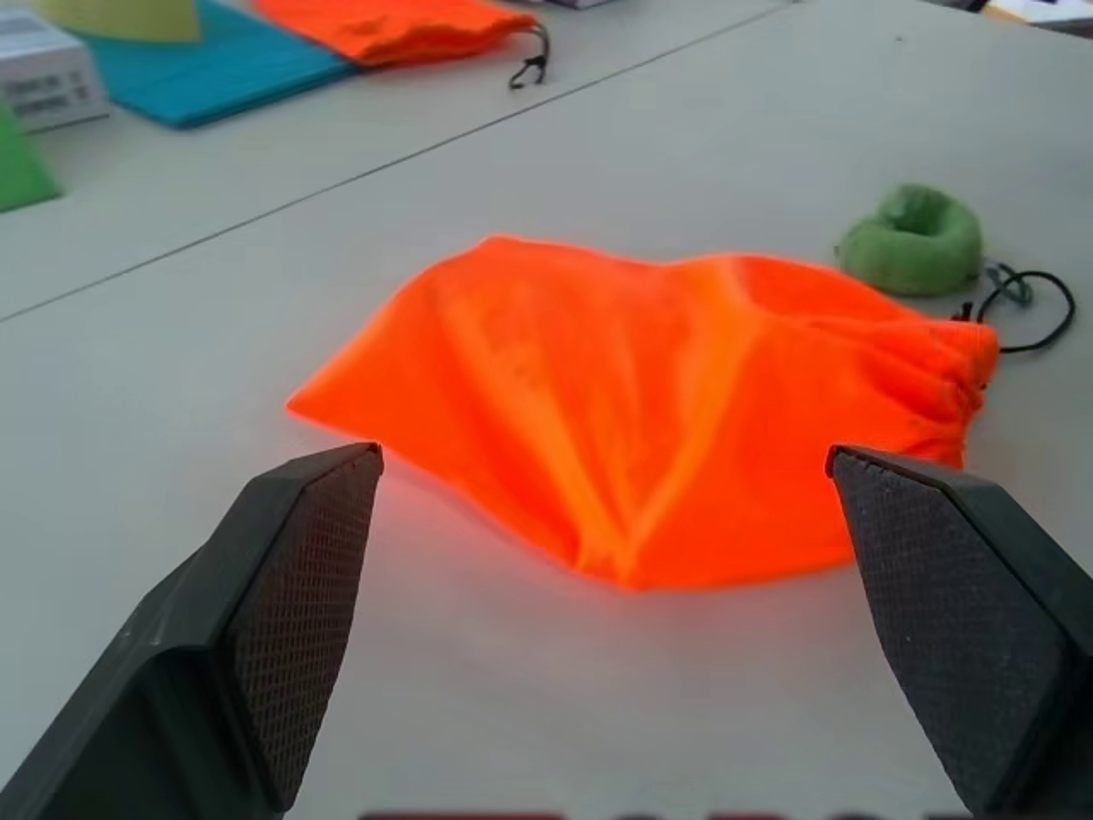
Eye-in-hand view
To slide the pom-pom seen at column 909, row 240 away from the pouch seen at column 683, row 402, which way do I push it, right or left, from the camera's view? right
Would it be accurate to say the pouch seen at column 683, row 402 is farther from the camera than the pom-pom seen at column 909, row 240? no
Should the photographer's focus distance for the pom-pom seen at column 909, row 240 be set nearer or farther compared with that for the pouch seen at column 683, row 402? farther
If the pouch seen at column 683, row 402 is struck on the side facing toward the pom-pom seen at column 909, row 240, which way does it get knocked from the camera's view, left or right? left
